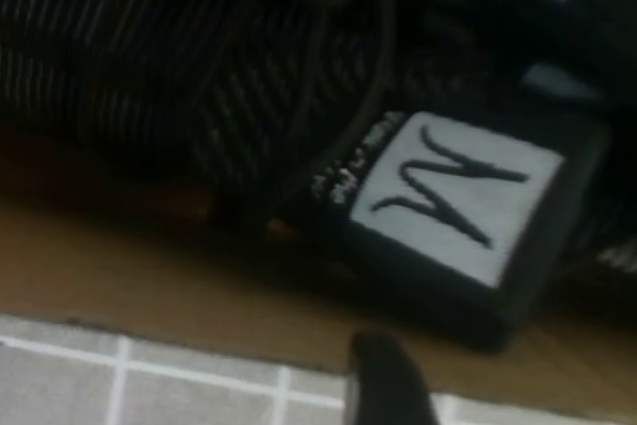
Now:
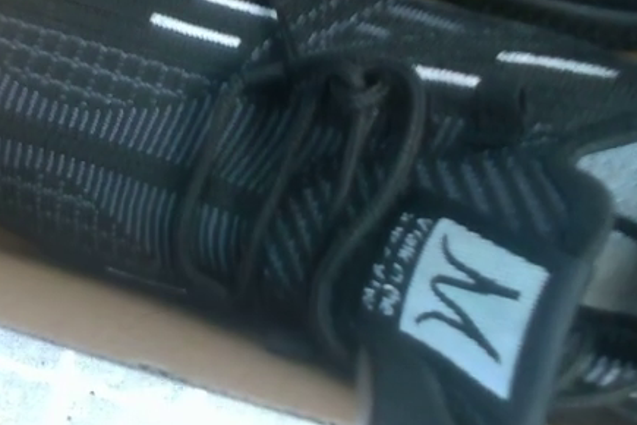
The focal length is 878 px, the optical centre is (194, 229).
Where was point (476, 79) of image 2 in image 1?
moved
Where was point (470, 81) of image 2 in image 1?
moved
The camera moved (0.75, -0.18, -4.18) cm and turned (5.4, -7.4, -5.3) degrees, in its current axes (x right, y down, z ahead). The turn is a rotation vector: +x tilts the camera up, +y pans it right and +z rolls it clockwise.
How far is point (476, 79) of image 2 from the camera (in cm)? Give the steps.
Same point in image 1: it moved, so can't triangulate
Depth ≈ 20.5 cm
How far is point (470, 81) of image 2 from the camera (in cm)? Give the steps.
Same point in image 1: it moved, so can't triangulate
Depth ≈ 20.5 cm
